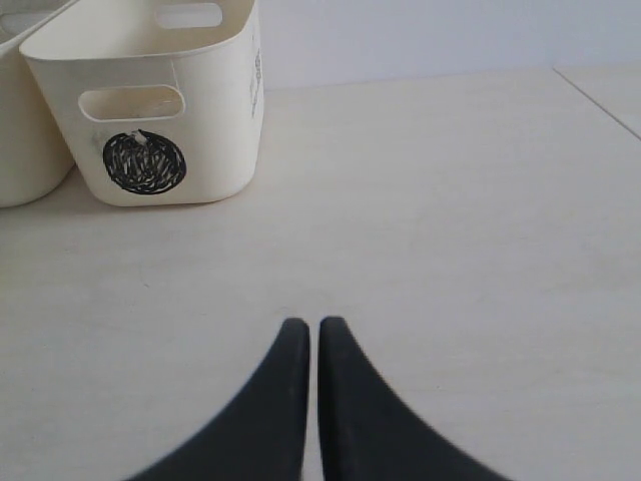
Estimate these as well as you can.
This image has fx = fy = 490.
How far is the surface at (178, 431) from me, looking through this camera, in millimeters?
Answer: about 279 mm
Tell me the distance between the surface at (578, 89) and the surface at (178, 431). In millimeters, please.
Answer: about 590 mm
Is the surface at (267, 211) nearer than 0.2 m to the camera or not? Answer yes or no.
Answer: no
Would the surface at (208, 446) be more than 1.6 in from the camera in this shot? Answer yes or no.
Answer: yes
